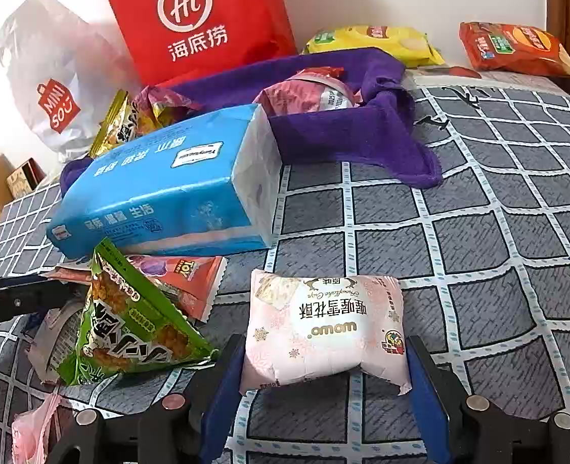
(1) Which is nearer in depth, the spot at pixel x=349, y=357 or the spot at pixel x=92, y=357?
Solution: The spot at pixel x=349, y=357 is closest.
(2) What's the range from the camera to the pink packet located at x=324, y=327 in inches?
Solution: Roughly 4.0 inches from the viewpoint.
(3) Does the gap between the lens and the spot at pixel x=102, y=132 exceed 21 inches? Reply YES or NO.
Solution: NO.
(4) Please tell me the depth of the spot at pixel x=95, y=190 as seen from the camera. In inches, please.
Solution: Its depth is about 6.7 inches.
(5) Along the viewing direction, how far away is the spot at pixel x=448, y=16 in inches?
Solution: Somewhere near 14.5 inches.
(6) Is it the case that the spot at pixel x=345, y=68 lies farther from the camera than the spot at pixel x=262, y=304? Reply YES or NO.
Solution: YES.
